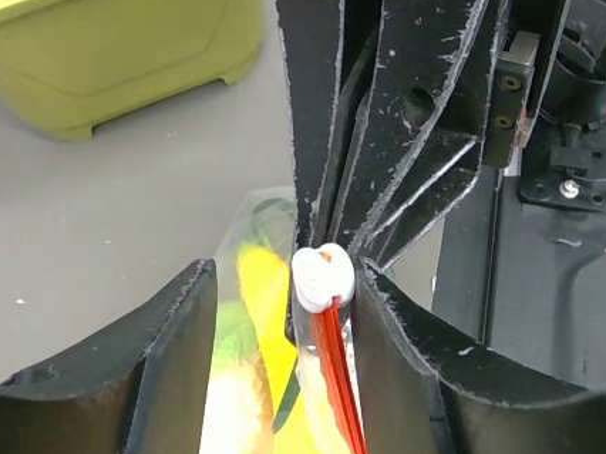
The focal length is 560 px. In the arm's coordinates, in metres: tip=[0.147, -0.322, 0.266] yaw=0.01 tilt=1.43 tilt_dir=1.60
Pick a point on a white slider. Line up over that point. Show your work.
White slider: pixel (322, 271)
Where the gripper would land: (328, 432)
Gap right in the image ≈ 0.011 m
Gap up in the image ≈ -0.002 m
Image right, in the arm's axes = (cos(yaw), sin(yaw)) = (cos(0.01), sin(0.01)) = (1.000, 0.010)
Image up, in the arm's axes = (-sin(yaw), cos(yaw)) = (-0.010, 1.000)
Move = gap right * image right + gap up * image up = 0.011 * (1.000, 0.010) + (-0.002) * (-0.010, 1.000) = (0.011, -0.002) m
New position = tip + move = (0.147, -0.322) + (0.011, -0.002) = (0.158, -0.324) m
Length of the move = sqrt(0.011^2 + (-0.002)^2) = 0.011 m
Already lined up (within 0.02 m)? 0.011 < 0.02, so yes
